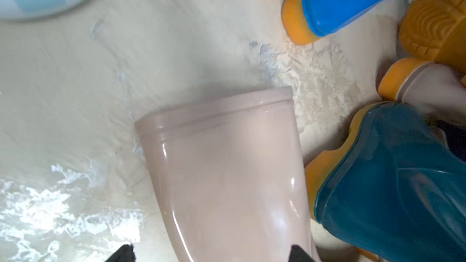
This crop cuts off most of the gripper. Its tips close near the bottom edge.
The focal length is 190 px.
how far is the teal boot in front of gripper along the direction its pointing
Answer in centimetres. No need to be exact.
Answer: About 7 cm
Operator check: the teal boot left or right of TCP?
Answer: Right
